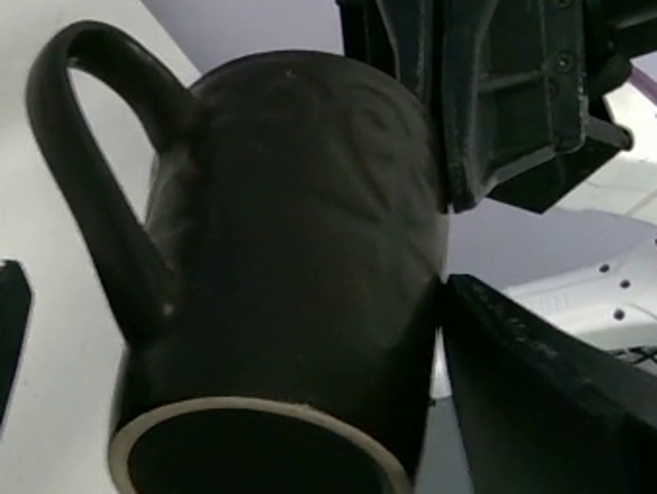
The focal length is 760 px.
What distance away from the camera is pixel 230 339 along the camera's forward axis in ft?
0.38

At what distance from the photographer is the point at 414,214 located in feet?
0.47

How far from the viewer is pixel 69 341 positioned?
0.54 metres

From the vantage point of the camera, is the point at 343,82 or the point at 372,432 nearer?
the point at 372,432

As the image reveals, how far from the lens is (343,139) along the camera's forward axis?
5.56 inches

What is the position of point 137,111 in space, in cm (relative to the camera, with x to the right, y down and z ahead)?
(-3.9, -2.7, 15.0)

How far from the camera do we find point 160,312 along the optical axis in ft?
0.40

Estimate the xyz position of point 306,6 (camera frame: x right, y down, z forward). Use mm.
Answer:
(-23, -249, 777)

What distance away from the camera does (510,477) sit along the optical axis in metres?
0.11

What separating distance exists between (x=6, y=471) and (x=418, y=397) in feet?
1.36

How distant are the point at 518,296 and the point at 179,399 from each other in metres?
0.49

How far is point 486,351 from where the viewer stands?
0.12 meters

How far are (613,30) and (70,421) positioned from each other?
41.0 centimetres

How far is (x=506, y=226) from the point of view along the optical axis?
0.87 metres

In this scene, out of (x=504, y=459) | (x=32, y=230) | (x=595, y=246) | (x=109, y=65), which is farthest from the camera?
(x=595, y=246)

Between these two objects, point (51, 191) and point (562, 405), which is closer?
point (562, 405)

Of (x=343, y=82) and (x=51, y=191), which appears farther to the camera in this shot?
(x=51, y=191)

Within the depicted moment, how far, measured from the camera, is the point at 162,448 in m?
0.13

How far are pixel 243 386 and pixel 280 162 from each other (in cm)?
4.3

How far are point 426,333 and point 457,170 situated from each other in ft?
0.14

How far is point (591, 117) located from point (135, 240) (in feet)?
0.94

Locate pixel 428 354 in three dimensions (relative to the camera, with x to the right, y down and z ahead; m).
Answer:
(0.017, 0.019, 0.137)

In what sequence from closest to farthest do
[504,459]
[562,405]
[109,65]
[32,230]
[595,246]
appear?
[562,405] < [504,459] < [109,65] < [32,230] < [595,246]
